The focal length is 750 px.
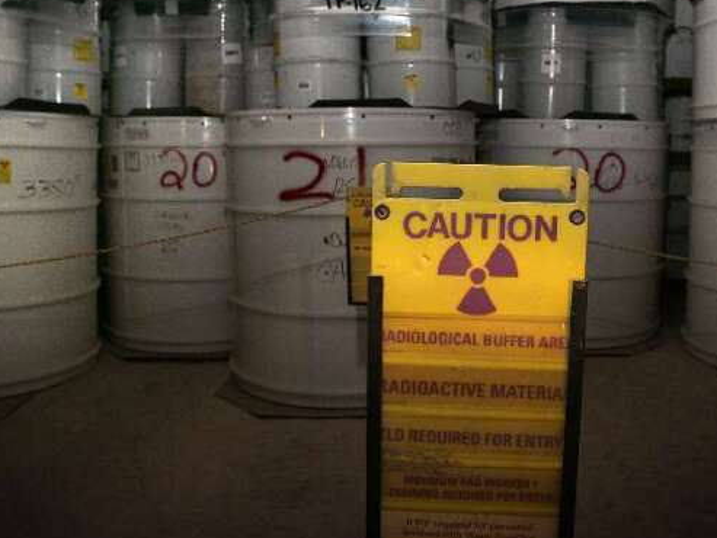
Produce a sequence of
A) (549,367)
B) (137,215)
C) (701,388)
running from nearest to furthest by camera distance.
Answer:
(549,367)
(701,388)
(137,215)

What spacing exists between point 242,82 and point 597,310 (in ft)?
8.22

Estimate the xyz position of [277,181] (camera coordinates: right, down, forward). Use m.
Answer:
(-0.37, -0.41, 3.49)

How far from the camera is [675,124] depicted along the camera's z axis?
18.9 ft

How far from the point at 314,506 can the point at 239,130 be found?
180 cm

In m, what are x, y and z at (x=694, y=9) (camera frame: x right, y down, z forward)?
(1.94, -1.50, 4.09)

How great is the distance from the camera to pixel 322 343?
3.50 metres

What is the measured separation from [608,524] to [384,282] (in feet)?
4.57

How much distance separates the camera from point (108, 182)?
4.58 meters

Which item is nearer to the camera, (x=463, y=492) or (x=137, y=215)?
(x=463, y=492)

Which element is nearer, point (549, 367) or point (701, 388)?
point (549, 367)

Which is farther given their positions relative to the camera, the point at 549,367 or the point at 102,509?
the point at 102,509

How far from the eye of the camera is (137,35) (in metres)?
4.61

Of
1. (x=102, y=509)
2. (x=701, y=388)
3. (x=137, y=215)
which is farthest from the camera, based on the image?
(x=137, y=215)

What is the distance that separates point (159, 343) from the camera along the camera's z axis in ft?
14.7

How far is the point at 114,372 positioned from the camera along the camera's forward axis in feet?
14.0

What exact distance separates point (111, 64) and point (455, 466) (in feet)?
12.8

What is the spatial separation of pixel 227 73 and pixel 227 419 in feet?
6.81

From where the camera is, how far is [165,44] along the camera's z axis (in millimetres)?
4606

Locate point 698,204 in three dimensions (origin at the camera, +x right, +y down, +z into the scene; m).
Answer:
(1.97, -0.37, 4.15)

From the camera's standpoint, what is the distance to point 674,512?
2524 millimetres

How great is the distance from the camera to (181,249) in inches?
172

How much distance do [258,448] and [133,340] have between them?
166cm
